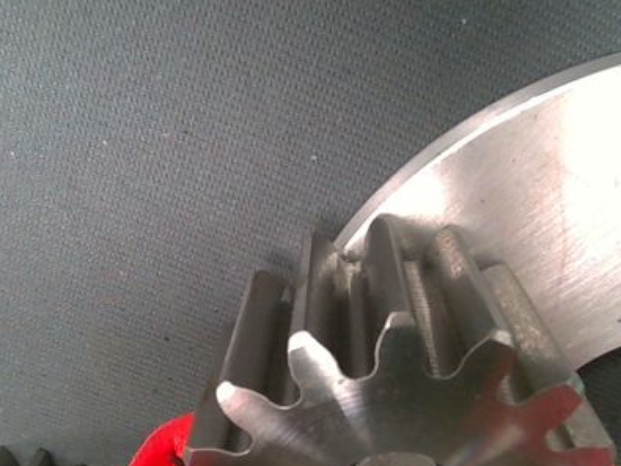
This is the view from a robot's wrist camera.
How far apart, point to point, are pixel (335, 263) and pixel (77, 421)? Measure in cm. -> 6.3 centimetres
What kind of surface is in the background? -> It's a dark grey, finely textured surface with a few light specks.
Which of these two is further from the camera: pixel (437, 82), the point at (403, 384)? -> pixel (437, 82)
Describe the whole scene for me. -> A metal gear with thick straight teeth fills the bottom of the view, with a red item partly visible at its lower left. Behind it on the right, a flat, shiny metal ring or disc with a curved edge runs out of frame. Both are seen against a dark grey textured surface, and small black tips show in the bottom left corner.
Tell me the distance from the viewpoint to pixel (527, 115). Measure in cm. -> 8.6 centimetres
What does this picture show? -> A close-up of a toothed metal gear in front of a smooth, round-edged metal part, with a bit of something red at the bottom.
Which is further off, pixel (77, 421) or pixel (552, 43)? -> pixel (77, 421)
